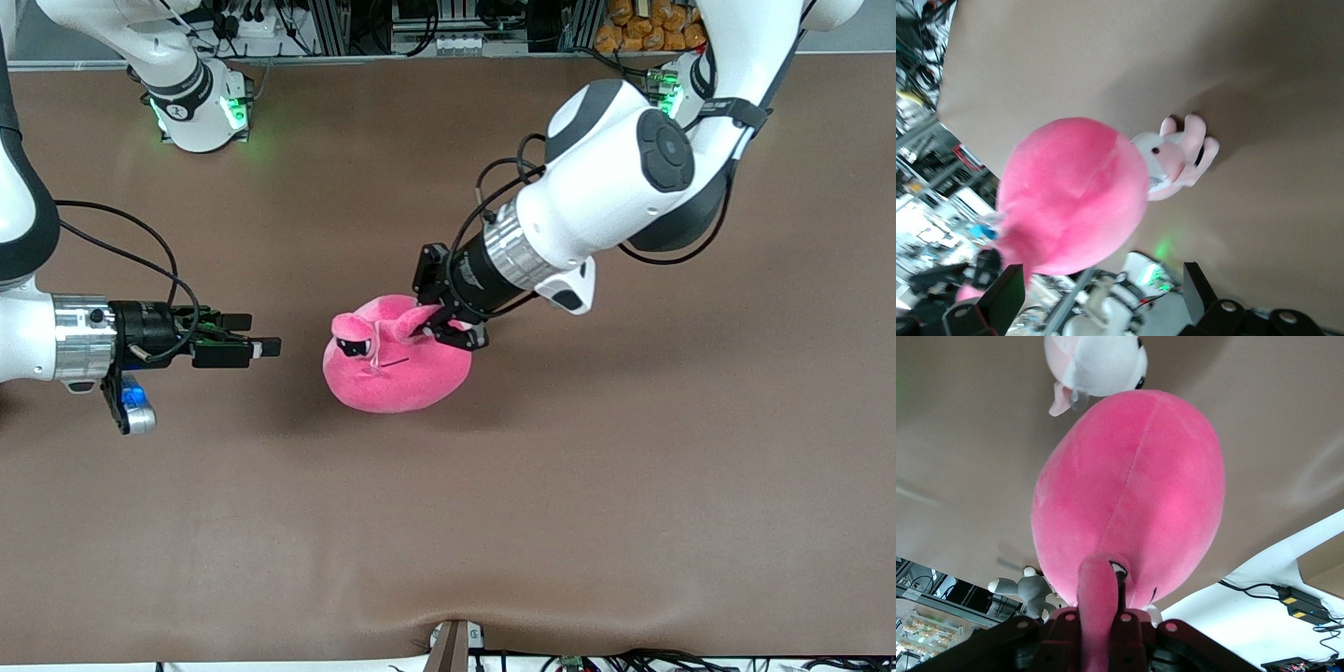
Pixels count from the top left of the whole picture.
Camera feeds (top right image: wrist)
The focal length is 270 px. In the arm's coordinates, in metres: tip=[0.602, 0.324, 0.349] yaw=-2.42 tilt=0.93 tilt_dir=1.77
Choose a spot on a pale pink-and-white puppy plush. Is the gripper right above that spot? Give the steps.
Pale pink-and-white puppy plush: at (1176, 157)
Going straight down, the gripper lands at: (1260, 40)
Error right in the picture ≈ -0.041 m
Error up in the picture ≈ -0.146 m
Picture right, in the arm's axes = (cos(yaw), sin(yaw)) = (cos(-2.42), sin(-2.42)) = (-0.751, -0.661)
Picture up, in the arm's axes = (-sin(yaw), cos(yaw)) = (0.661, -0.751)
Move = error right × picture right + error up × picture up = -0.041 × (-0.751, -0.661) + (-0.146) × (0.661, -0.751) = (-0.066, 0.137) m
Target = tip + move = (0.602, 0.324) + (-0.066, 0.137) = (0.536, 0.461) m
Distance to move = √((-0.066)² + 0.137²) = 0.152 m
Lined up (within 0.02 m)? 0.152 ≥ 0.02, so no
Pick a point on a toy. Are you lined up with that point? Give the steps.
Toy: at (1071, 202)
Going straight down, the gripper lands at: (1260, 40)
Error right in the picture ≈ -0.090 m
Error up in the picture ≈ -0.083 m
Picture right, in the arm's axes = (cos(yaw), sin(yaw)) = (cos(-2.42), sin(-2.42)) = (-0.751, -0.661)
Picture up, in the arm's axes = (-sin(yaw), cos(yaw)) = (0.661, -0.751)
Move = error right × picture right + error up × picture up = -0.090 × (-0.751, -0.661) + (-0.083) × (0.661, -0.751) = (0.013, 0.122) m
Target = tip + move = (0.602, 0.324) + (0.013, 0.122) = (0.615, 0.446) m
Distance to move = √(0.013² + 0.122²) = 0.123 m
Lined up (within 0.02 m)? 0.123 ≥ 0.02, so no
